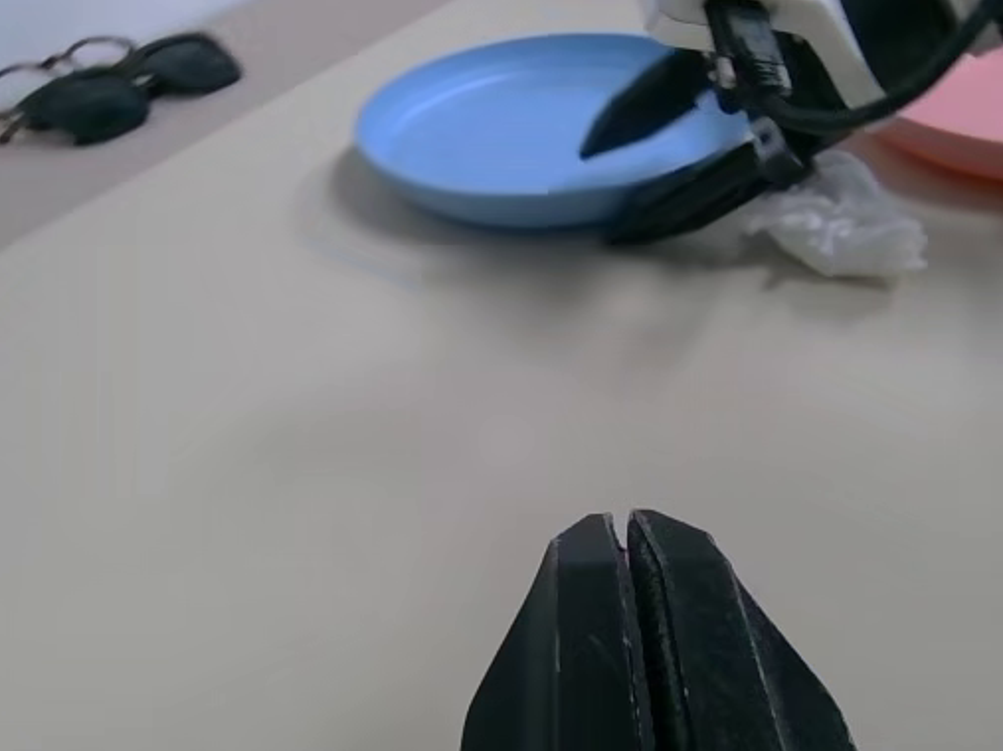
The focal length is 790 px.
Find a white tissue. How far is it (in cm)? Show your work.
Position in the image: (839, 224)
Endpoints: (808, 263), (886, 193)
Size in pixels = √((886 - 808)² + (263 - 193)²) = 105 px
Real size ≈ 4.1 cm
Depth = focal length × real size / size in pixels = 790 × 4.1 / 105 = 30.8 cm
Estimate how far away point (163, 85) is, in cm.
51.5
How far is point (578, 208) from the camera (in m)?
0.320
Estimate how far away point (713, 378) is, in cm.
25.6
